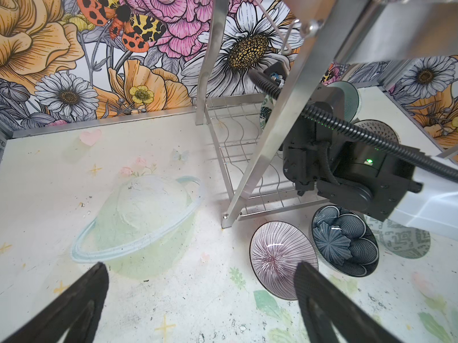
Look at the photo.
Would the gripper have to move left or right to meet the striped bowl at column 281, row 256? right
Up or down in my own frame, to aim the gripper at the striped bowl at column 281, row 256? down
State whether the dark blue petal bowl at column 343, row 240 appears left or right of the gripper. right
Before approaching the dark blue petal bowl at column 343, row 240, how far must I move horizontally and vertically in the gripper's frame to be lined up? 27.8 cm to the right, 20.2 cm down
